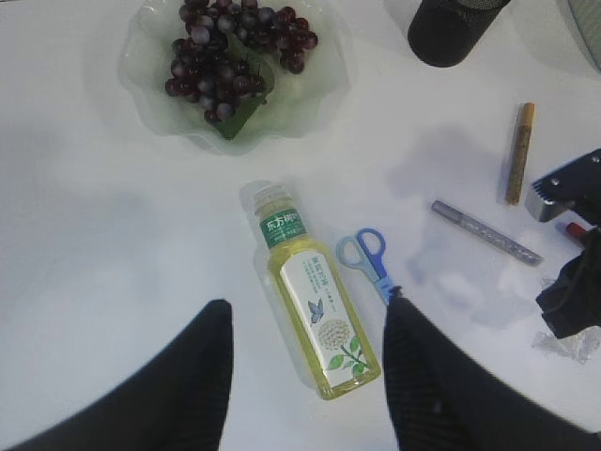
Input: In the camera's view, would moving the gripper a little to the right bring it sideways nearer to the scissors?
Output: yes
Input: During a left-to-right gripper sweep in the camera's view, is the scissors reached after or before the gripper's present spot?
Output: after
